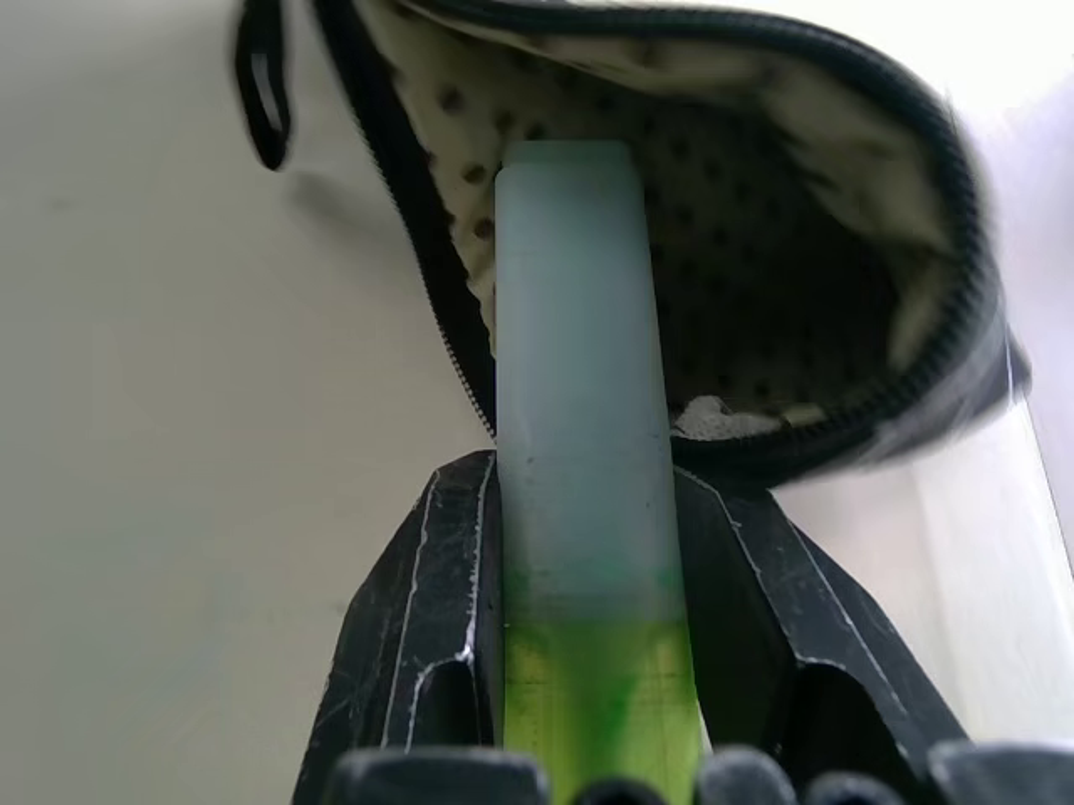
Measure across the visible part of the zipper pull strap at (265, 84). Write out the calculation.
Physical size ≈ 1.1 cm
Edge pixels: (238, 87), (285, 83)
Apparent size = √((285 - 238)² + (87 - 83)²) = 47 px
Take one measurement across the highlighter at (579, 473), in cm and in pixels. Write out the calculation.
Physical size ≈ 2.2 cm
Edge pixels: (499, 475), (672, 471)
Apparent size = √((672 - 499)² + (475 - 471)²) = 173 px
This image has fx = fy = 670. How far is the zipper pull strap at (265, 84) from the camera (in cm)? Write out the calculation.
Depth = focal length × physical size / apparent size = 670 × 1.1 / 47 = 15.7 cm
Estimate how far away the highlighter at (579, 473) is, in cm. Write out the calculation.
Depth = focal length × physical size / apparent size = 670 × 2.2 / 173 = 8.5 cm
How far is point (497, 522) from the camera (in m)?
0.081
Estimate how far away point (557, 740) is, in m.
0.078
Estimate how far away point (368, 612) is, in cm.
6.3
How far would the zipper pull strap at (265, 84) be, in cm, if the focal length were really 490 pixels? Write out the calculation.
Depth = focal length × physical size / apparent size = 490 × 1.1 / 47 = 11.5 cm
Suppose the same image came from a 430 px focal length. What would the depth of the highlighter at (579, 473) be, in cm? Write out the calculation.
Depth = focal length × physical size / apparent size = 430 × 2.2 / 173 = 5.5 cm
